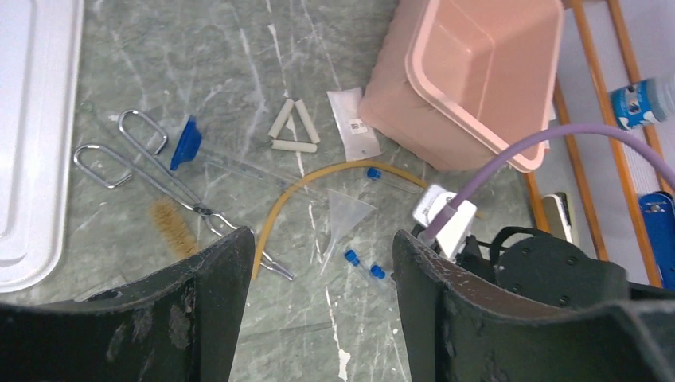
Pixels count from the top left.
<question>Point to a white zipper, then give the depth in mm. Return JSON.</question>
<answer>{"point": null, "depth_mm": null}</answer>
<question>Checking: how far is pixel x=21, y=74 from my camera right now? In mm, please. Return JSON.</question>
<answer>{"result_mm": 290}</answer>
